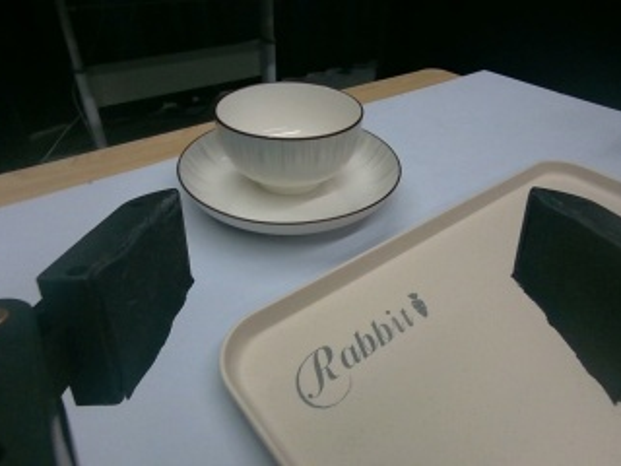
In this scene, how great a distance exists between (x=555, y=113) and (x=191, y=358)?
1.767ft

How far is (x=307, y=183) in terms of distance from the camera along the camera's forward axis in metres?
0.32

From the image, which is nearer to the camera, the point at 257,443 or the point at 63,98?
the point at 257,443

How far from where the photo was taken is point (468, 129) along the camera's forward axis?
0.49 metres

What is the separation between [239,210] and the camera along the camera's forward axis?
33.2cm

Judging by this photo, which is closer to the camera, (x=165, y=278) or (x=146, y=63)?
(x=165, y=278)

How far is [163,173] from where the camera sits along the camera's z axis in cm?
39.0

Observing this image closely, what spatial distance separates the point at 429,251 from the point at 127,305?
0.26m

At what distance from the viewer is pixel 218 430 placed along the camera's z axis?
0.20 m

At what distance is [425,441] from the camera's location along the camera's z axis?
7.70 inches

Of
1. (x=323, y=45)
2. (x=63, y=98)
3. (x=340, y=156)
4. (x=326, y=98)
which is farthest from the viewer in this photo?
(x=323, y=45)

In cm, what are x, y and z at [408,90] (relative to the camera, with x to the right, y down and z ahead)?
(15.1, -21.9, 64.2)

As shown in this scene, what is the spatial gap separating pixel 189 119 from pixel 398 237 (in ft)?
6.54

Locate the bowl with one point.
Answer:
(288, 133)

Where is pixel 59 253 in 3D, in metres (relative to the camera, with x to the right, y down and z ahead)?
(-0.175, 0.014, 0.298)

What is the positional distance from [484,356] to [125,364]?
8.32 inches

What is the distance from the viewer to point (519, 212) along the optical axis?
1.144ft

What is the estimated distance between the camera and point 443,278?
0.929 feet
